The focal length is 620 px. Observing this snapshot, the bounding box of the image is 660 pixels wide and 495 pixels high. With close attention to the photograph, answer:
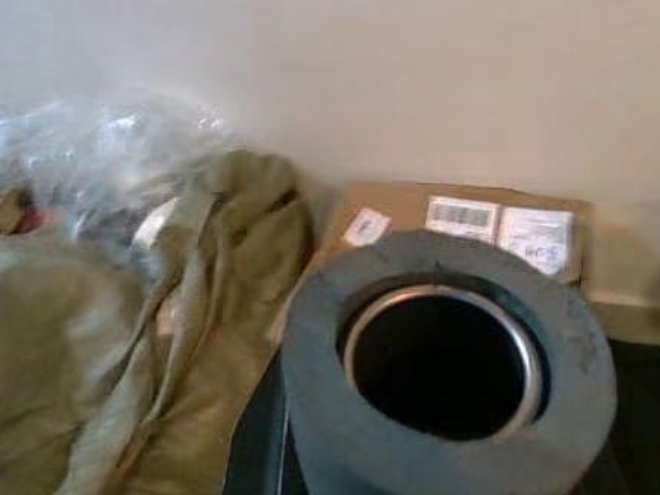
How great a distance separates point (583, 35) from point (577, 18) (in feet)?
0.067

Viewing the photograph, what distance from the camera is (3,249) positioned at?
841 mm

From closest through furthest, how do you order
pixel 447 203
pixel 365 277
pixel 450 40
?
1. pixel 365 277
2. pixel 450 40
3. pixel 447 203

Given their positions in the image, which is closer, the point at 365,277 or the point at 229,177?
the point at 365,277

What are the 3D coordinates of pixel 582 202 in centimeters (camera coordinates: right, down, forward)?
(33.9, -6.2, 81.5)

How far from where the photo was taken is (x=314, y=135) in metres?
0.915

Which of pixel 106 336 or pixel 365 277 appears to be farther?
pixel 106 336

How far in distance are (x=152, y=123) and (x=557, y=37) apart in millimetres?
582

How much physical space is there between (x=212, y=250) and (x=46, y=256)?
229 millimetres

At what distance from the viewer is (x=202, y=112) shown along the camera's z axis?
95.4cm

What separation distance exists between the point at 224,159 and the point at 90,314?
0.891ft

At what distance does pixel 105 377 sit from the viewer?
0.764m

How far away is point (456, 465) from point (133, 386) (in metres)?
0.737

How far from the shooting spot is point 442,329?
68 mm

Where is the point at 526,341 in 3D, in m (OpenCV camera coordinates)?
(0.020, 0.009, 0.063)

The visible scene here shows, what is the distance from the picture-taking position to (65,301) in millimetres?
800

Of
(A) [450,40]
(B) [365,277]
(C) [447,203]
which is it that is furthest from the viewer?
(C) [447,203]

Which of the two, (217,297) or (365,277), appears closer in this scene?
(365,277)

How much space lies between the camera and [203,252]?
2.592ft

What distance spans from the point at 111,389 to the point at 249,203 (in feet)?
0.980

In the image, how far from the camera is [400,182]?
92.4 centimetres

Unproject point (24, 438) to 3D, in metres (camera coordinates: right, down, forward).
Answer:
(-0.366, 0.228, 0.757)

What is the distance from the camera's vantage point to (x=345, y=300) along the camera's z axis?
6.3 centimetres
